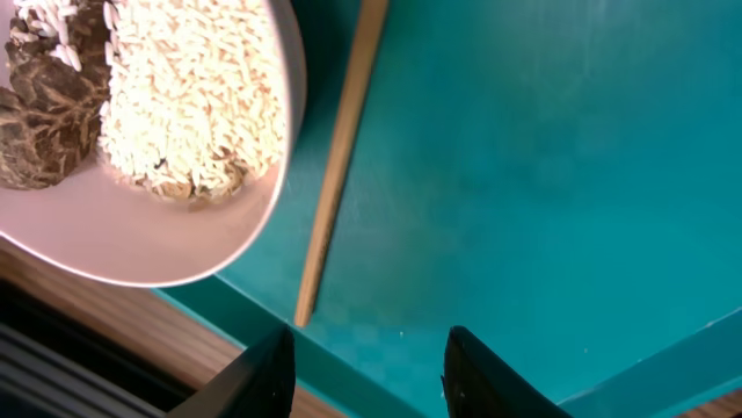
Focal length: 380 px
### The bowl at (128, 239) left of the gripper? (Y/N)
Y

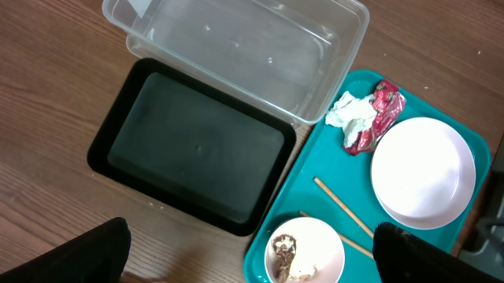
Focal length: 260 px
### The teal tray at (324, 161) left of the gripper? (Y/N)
N

